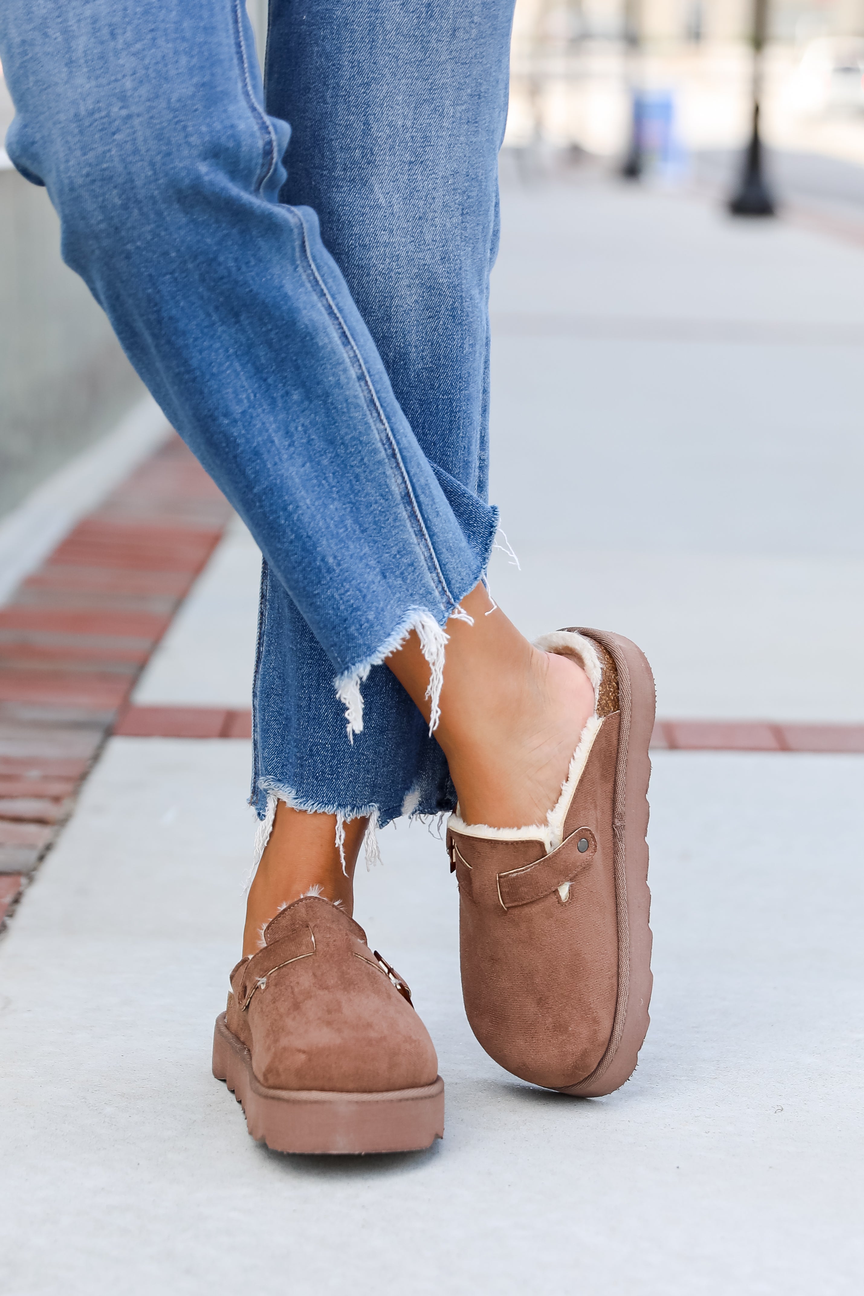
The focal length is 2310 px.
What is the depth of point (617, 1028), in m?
1.223
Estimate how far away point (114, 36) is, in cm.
106.1
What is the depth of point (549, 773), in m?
1.209
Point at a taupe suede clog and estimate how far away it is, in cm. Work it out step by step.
Position in the image: (567, 898)
Endpoints: (540, 1081), (610, 634)
Span in the image = √((610 - 540)² + (1081 - 634)²) = 452 px
Physical span ≈ 24.1 cm
Distance = focal length × physical span / span in the image = 2310 × 24.1 / 452 = 123.2 cm
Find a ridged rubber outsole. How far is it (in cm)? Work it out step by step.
Position in the image: (627, 865)
Endpoints: (619, 1086), (631, 643)
Span in the image = √((631 - 619)² + (1086 - 643)²) = 443 px
Physical span ≈ 23.9 cm
Distance = focal length × physical span / span in the image = 2310 × 23.9 / 443 = 124.6 cm
